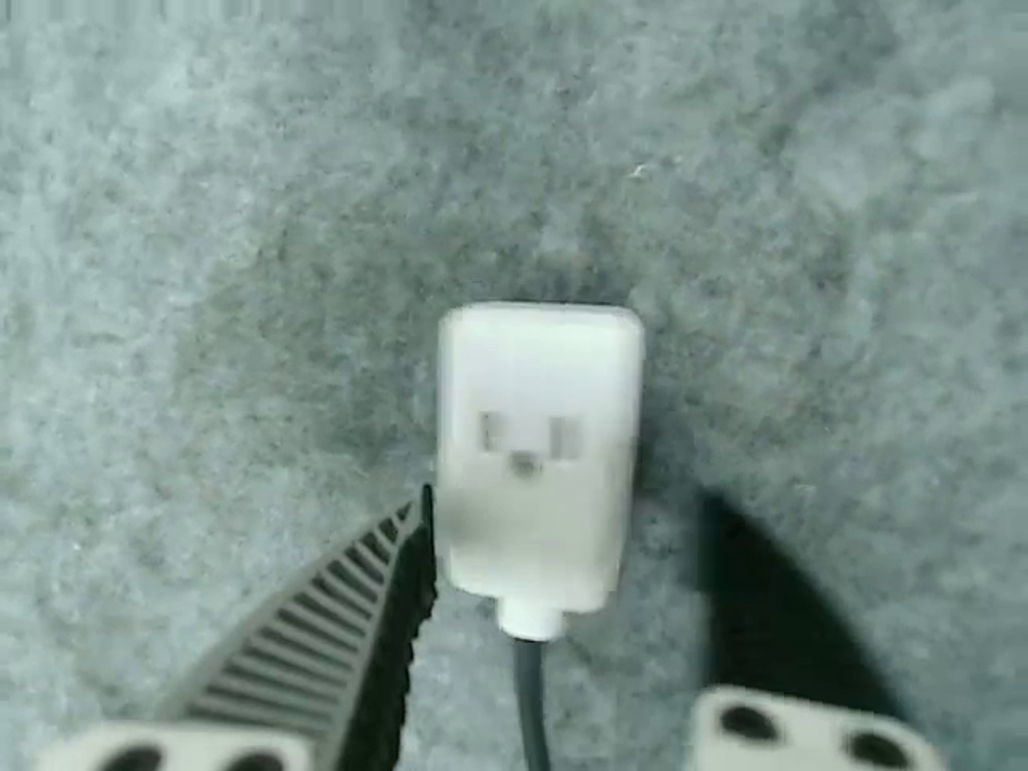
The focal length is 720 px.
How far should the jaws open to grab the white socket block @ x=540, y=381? About 3.1 centimetres
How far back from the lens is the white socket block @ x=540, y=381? About 11.0 centimetres
